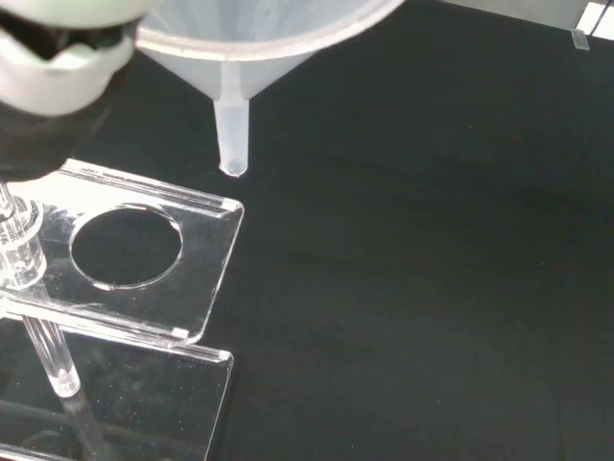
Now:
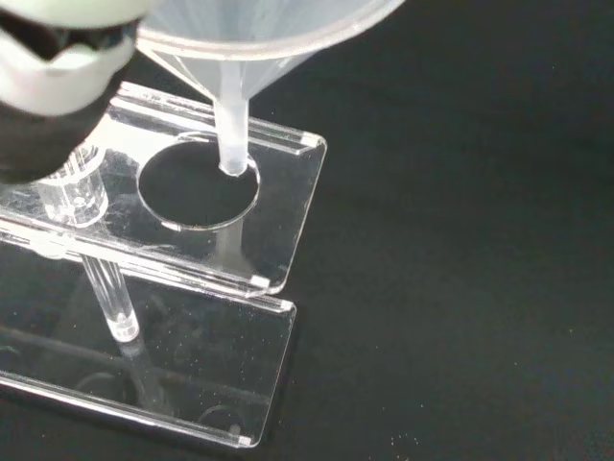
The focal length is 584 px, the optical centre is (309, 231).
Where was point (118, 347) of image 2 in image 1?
[60, 402]
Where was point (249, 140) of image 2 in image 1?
[176, 205]
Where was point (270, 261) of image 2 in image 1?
[189, 314]
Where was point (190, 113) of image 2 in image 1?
[121, 183]
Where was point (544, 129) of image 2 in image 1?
[462, 184]
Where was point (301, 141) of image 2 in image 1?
[222, 206]
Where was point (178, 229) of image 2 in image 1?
[106, 288]
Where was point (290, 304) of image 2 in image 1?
[227, 354]
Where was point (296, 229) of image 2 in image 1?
[214, 284]
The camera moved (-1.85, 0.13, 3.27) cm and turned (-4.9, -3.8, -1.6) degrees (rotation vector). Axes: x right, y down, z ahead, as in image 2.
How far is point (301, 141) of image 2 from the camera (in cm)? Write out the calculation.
Match in image 1: (222, 206)
Lens distortion: small
Without the rotation = (222, 206) rotated by (4.9, 3.8, 1.6) degrees = (262, 154)
Shift in x = 262 - 301 = -39 px
Pixels from centre = 262 - 309 = -47 px
Depth = (focal length * move right - pixels from centre * move ahead) / shift = (584 * (-1.85) - (-47) * 3.27) / (-39) = (-1080.4 - (-153.69)) / (-39) = -926.71 / (-39) = 23.8 cm
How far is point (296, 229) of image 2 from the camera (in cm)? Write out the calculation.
Match in image 1: (214, 284)
Lens distortion: small
Without the rotation = (214, 284) rotated by (4.9, 3.8, 1.6) degrees = (253, 232)
Shift in x = 253 - 296 = -43 px
Pixels from centre = 253 - 309 = -56 px
Depth = (focal length * move right - pixels from centre * move ahead) / shift = (584 * (-1.85) - (-56) * 3.27) / (-43) = (-1080.4 - (-183.12)) / (-43) = -897.28 / (-43) = 20.9 cm
